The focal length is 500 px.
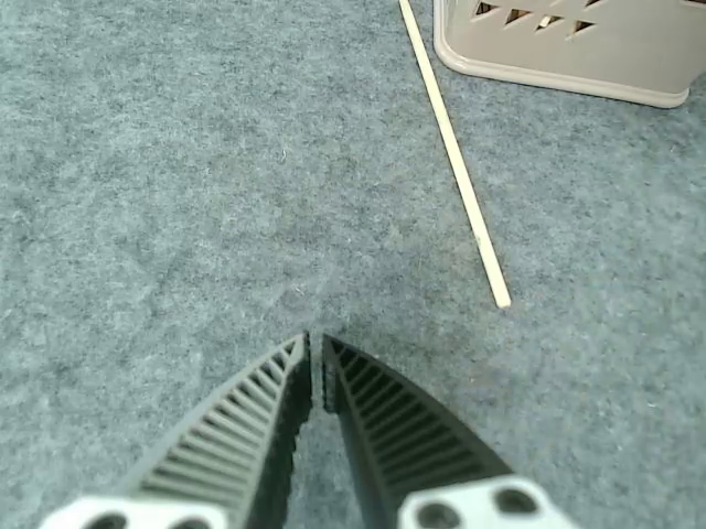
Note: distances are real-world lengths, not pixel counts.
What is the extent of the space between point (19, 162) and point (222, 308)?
0.10 meters

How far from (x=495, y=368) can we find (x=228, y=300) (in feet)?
0.32

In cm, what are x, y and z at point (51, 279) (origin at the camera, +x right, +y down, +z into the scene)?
(-9.6, 0.6, 16.7)

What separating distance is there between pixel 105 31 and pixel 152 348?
0.483ft

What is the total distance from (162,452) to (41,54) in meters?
0.19

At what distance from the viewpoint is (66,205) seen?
0.592 ft

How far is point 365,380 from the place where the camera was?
0.376ft

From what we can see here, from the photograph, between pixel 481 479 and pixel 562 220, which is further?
pixel 562 220

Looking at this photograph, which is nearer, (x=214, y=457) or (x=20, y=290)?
(x=214, y=457)

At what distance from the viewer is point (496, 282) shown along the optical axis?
7.53 inches

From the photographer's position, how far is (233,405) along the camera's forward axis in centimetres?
10.4

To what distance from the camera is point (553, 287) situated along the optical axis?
19.5 centimetres

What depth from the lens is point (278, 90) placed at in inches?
8.59

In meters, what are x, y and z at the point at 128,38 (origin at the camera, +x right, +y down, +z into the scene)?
(-0.093, -0.097, 0.220)

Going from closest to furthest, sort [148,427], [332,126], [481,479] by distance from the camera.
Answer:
1. [481,479]
2. [148,427]
3. [332,126]

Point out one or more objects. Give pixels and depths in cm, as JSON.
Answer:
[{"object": "basket", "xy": [574, 56], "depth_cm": 23.2}, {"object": "loose chopstick", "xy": [458, 165], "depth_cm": 21.0}]

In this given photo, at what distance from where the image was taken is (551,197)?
211 millimetres

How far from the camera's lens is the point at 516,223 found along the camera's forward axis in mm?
204
